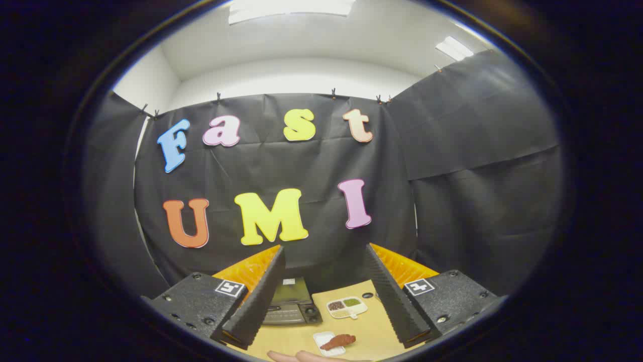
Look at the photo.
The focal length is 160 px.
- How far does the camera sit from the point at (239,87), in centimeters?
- Close to 88.6 cm.
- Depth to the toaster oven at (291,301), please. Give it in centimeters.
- The camera is 39.7 cm from the toaster oven at (291,301).
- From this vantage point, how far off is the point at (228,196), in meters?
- The depth is 0.736 m.
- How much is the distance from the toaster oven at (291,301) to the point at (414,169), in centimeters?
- 107.0 cm or so.
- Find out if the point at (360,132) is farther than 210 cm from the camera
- no
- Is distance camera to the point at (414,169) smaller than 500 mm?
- no
